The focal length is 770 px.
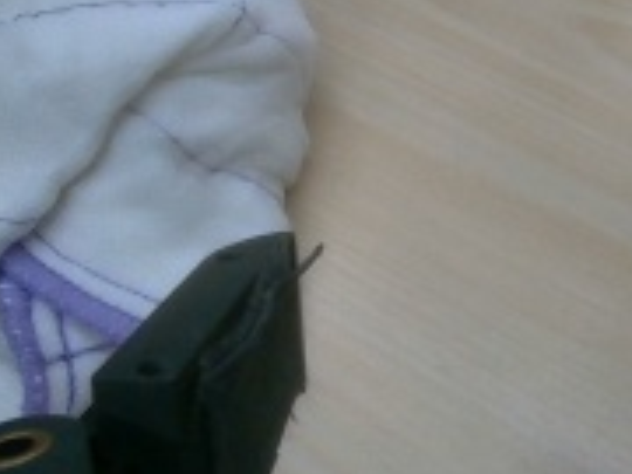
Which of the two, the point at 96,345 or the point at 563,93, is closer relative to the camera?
the point at 96,345

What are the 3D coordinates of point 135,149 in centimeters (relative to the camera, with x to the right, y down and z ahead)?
(-3.7, -1.9, 17.6)

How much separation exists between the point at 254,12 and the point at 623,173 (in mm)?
95

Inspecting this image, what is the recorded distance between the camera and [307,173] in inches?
7.94

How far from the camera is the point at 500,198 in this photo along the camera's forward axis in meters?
0.18

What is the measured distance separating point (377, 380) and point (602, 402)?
47 millimetres

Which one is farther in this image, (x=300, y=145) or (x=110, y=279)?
(x=300, y=145)

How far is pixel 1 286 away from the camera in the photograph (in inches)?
6.84

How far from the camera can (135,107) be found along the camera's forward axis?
0.17 m

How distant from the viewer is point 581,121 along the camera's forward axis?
0.621 ft

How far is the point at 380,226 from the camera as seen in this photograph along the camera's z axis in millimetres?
186

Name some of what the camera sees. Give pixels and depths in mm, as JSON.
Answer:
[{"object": "cloth", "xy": [33, 107], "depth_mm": 174}]

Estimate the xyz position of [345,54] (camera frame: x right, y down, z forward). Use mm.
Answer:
(9, -53, 225)

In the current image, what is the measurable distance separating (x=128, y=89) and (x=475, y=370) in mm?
94

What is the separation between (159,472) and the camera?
0.07m

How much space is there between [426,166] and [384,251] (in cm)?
2.7

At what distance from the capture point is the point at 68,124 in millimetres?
173
